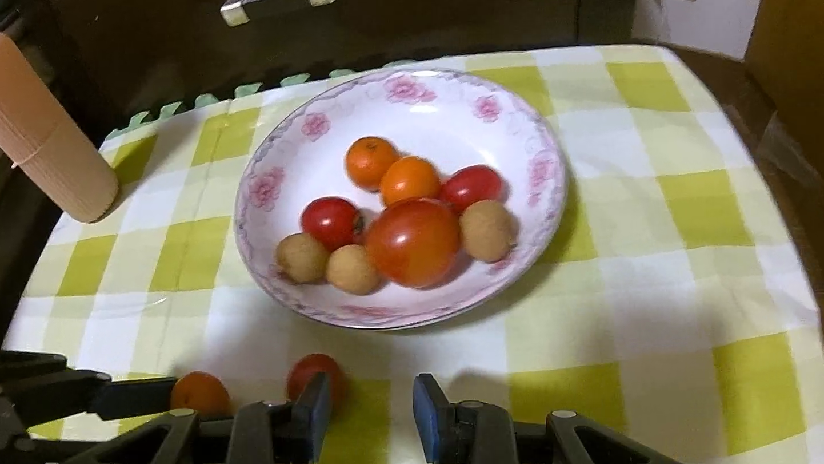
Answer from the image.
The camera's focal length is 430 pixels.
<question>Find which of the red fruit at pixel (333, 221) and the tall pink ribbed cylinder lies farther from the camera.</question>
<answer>tall pink ribbed cylinder</answer>
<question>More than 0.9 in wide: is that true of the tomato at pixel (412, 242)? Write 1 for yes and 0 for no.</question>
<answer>1</answer>
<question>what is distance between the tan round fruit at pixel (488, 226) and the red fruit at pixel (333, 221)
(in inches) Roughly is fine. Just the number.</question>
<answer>3</answer>
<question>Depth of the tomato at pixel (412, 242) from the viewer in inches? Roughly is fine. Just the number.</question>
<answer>7</answer>
